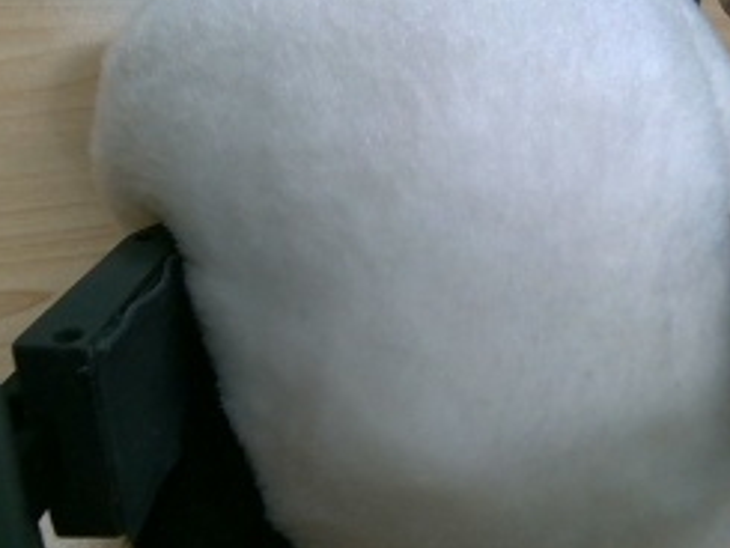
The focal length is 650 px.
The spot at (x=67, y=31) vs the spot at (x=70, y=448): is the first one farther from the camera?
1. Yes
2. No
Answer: 1.
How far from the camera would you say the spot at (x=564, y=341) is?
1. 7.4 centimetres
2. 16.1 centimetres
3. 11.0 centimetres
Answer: 1.
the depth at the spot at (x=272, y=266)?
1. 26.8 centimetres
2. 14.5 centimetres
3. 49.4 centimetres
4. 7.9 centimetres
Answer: 4.
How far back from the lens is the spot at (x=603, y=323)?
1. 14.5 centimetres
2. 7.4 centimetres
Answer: 2.
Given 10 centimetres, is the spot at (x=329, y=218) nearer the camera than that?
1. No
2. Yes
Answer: 2.
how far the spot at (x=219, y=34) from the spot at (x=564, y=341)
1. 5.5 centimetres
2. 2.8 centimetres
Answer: 1.
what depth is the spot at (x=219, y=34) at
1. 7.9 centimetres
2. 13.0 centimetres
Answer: 1.
